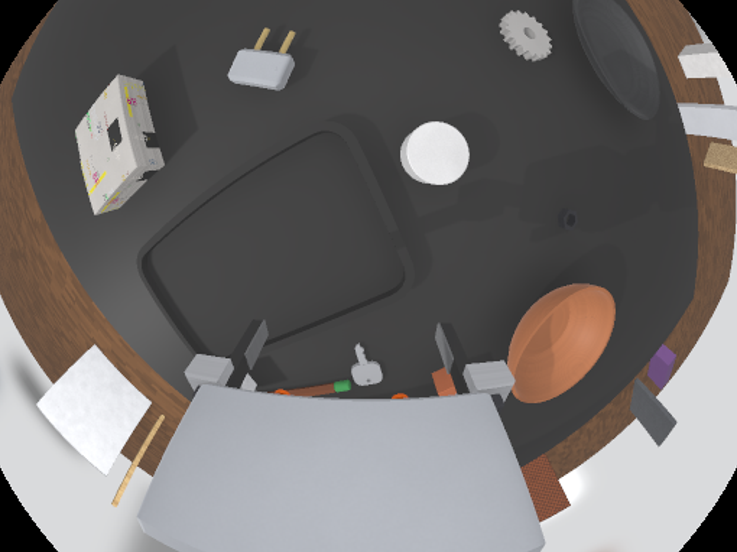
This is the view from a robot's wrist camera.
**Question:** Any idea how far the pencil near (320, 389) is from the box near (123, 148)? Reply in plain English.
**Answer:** The Euclidean distance from the pencil near (320, 389) to the box near (123, 148) measures 24.8 cm.

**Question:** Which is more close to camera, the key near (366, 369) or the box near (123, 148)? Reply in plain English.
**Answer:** Of the key near (366, 369) and the box near (123, 148), the one in front from the camera's view is the box.

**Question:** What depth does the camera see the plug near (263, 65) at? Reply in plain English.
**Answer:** Seen from the camera, the plug near (263, 65) lies at a depth of 11.1 cm.

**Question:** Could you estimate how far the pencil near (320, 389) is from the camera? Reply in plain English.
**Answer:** The pencil near (320, 389) appears at a camera distance of 20.9 cm.

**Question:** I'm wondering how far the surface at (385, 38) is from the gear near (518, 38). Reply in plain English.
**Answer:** Measured in 3D, the distance from the gear near (518, 38) to the surface at (385, 38) is 9.7 cm.

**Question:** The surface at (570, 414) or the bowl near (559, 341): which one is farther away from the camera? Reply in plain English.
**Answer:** Checking the surface at (570, 414) against the bowl near (559, 341), the farther from the camera turns out to be the surface at (570, 414).

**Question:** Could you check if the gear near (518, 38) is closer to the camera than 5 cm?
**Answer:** No.

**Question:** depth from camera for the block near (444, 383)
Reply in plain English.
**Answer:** The depth at the block near (444, 383) is 19.7 cm.

